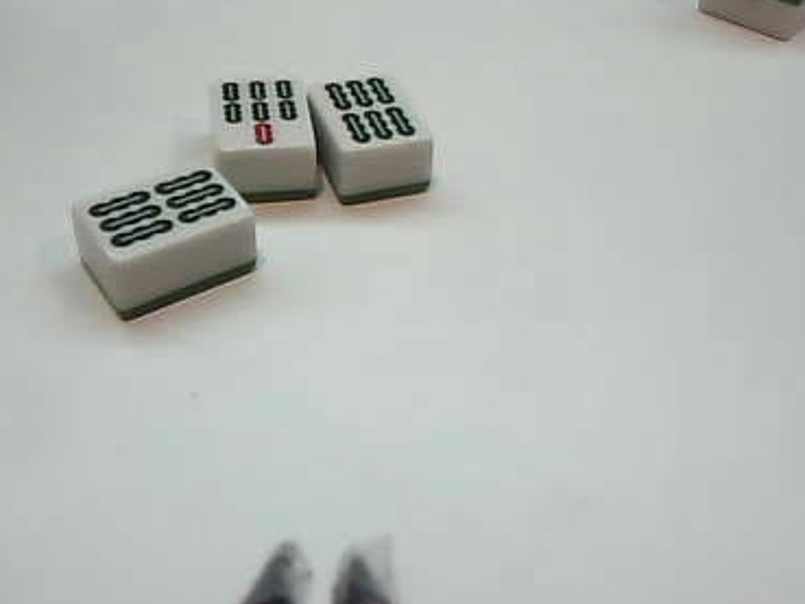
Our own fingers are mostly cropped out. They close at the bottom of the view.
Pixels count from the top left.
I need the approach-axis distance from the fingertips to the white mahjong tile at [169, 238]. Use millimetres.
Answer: 174 millimetres
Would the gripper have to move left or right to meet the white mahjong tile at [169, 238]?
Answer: left
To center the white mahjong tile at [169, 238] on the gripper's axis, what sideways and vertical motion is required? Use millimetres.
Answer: 61 millimetres left and 65 millimetres down
